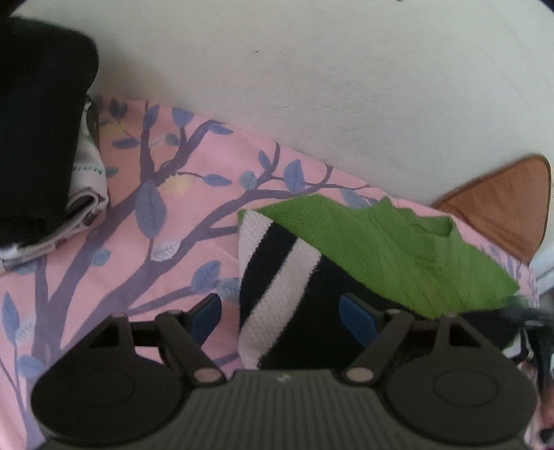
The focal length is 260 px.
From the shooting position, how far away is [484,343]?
2.52 inches

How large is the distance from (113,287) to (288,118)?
0.23 m

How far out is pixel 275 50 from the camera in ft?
0.65

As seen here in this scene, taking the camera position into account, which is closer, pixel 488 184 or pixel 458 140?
pixel 458 140

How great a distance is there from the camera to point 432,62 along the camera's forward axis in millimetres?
185

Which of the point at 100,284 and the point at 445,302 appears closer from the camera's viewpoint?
the point at 100,284

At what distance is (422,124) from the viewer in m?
0.25

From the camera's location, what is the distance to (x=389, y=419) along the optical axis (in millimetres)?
42

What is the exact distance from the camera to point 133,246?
0.16 metres

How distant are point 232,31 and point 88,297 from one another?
0.25m

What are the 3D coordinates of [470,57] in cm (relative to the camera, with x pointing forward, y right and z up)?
(16.5, 19.5, 18.9)

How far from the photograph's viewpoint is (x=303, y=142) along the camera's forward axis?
286 mm

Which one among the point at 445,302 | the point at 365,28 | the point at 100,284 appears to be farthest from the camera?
the point at 445,302

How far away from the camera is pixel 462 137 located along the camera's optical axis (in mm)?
250

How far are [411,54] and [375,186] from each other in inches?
7.26

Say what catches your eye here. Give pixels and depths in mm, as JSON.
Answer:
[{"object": "white wall", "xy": [311, 69], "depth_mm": 214}, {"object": "brown cushion", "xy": [501, 204], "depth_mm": 308}]

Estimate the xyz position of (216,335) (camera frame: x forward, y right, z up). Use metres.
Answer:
(0.152, -0.043, -0.061)

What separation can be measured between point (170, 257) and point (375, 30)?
26.4cm
